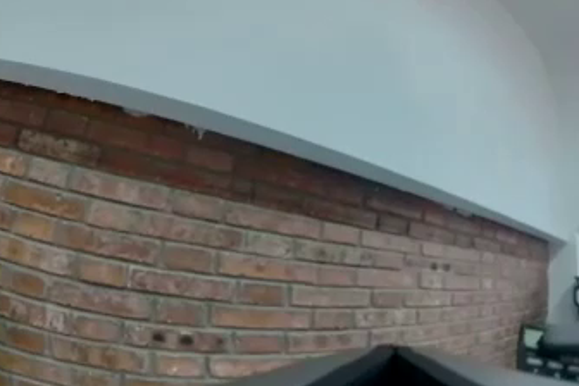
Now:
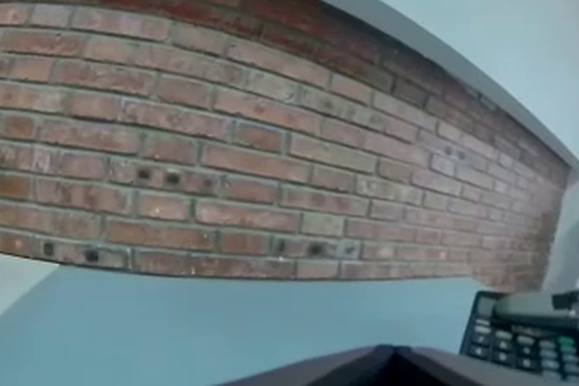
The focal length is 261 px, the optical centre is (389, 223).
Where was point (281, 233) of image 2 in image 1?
hidden
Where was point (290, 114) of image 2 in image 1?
[288, 268]
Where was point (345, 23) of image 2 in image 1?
[328, 172]
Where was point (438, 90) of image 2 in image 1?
[417, 214]
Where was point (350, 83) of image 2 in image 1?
[339, 228]
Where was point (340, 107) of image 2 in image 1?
[333, 253]
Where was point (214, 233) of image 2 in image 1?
[230, 385]
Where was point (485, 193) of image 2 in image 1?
[474, 294]
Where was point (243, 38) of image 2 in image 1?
[239, 202]
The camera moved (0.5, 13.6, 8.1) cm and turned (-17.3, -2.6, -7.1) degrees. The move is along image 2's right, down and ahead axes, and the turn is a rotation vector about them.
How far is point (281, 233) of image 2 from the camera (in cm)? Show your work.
In image 1: hidden, so can't triangulate
Estimated depth ≈ 57.6 cm
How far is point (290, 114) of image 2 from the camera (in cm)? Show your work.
In image 1: (288, 268)
Lens distortion: too large to triangulate
Estimated depth ≈ 53.4 cm
